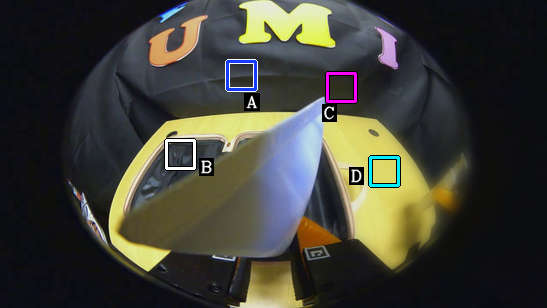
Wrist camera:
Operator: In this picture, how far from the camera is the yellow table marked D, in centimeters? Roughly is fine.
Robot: approx. 32 centimeters
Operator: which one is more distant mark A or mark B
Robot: mark A
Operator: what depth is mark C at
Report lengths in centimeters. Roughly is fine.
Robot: approx. 44 centimeters
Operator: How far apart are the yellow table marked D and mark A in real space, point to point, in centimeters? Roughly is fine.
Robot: approx. 62 centimeters
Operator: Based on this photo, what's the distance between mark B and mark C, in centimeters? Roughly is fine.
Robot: approx. 63 centimeters
